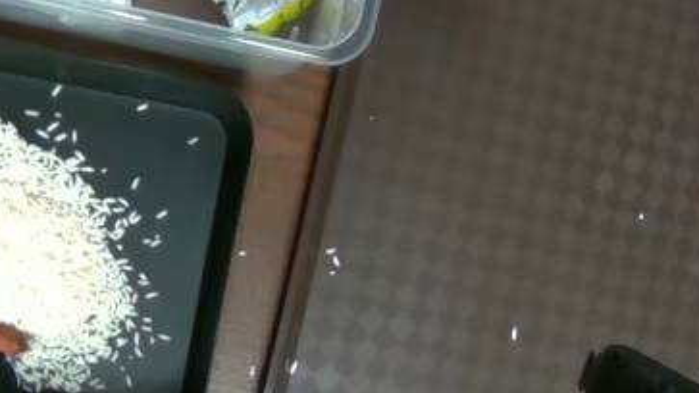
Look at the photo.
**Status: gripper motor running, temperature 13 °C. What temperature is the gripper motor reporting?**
The gripper motor is reporting 13 °C.

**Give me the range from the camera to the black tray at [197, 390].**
about 32.9 cm

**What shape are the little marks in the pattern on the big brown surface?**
Small diamonds or squares

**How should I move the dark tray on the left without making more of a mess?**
Keep it level and lift it slowly so the loose white grains don't slide off.

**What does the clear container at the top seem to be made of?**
Transparent plastic

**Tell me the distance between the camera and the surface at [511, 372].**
about 37.6 cm

